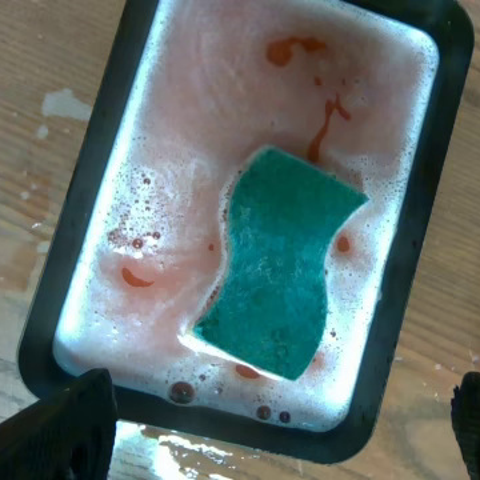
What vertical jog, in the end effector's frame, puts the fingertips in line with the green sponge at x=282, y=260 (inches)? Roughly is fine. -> down by 2 inches
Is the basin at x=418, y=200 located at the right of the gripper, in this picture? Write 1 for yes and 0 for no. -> 1
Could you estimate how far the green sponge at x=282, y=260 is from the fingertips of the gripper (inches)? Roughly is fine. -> 6 inches
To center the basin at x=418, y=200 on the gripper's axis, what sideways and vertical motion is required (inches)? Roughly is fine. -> right by 3 inches; down by 1 inch
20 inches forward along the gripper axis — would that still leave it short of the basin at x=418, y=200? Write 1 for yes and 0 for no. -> 0
